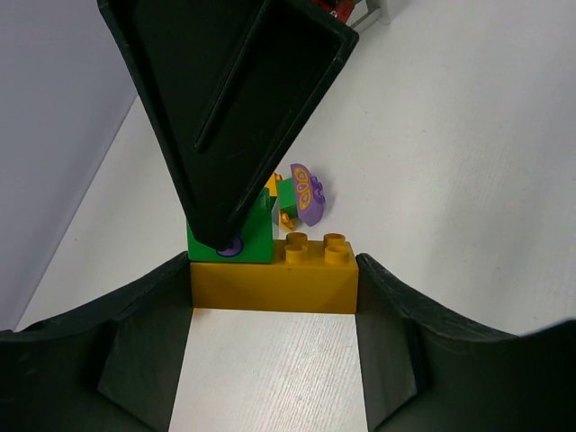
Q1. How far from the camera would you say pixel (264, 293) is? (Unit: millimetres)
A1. Around 131mm

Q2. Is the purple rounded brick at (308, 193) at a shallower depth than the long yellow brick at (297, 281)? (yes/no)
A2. No

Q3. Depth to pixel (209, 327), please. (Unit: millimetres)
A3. Around 391mm

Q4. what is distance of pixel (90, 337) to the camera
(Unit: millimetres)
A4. Around 69mm

